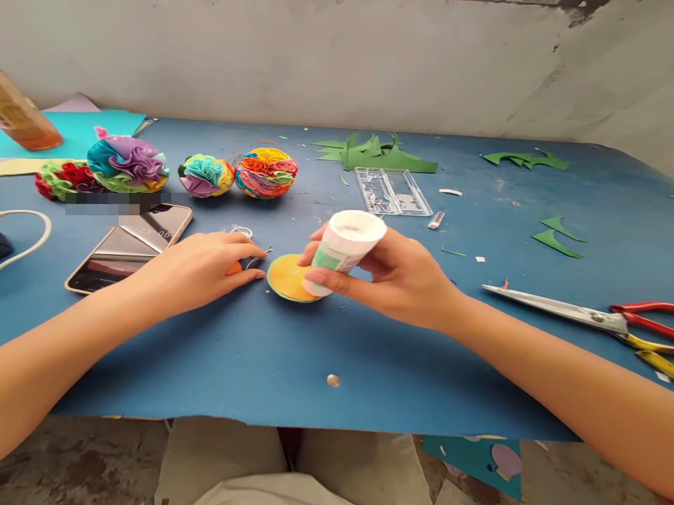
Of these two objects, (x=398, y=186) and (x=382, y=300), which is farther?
(x=398, y=186)

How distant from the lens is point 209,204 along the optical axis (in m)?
0.28

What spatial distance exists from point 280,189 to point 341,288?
0.20 meters

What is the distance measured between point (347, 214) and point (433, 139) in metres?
0.53

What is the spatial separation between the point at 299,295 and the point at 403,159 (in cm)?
35.5

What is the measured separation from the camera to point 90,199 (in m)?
0.21

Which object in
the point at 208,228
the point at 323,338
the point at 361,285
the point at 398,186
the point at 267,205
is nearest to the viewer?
the point at 361,285

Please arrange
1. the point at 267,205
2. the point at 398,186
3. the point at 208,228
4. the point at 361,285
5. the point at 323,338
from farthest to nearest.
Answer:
1. the point at 398,186
2. the point at 267,205
3. the point at 208,228
4. the point at 323,338
5. the point at 361,285

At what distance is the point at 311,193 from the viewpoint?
0.33m

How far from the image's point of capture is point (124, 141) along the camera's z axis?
187 mm

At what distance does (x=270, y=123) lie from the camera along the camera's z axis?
0.44 m

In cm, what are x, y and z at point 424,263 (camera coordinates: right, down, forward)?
(5.0, 0.9, 15.9)

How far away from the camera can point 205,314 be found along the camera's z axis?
0.614 feet

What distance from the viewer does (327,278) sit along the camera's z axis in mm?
152

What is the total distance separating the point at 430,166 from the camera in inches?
17.04

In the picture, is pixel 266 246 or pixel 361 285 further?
pixel 266 246

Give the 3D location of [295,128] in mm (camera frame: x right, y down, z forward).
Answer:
(-82, -331, 445)

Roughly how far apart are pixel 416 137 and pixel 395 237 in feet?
1.65

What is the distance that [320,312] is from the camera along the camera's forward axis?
0.23 metres

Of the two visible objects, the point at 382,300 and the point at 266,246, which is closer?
the point at 382,300

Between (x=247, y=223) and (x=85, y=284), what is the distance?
7.70 inches

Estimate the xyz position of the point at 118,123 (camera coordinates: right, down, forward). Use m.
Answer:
(-0.393, -0.320, 0.309)

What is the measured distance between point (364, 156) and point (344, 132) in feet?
0.47
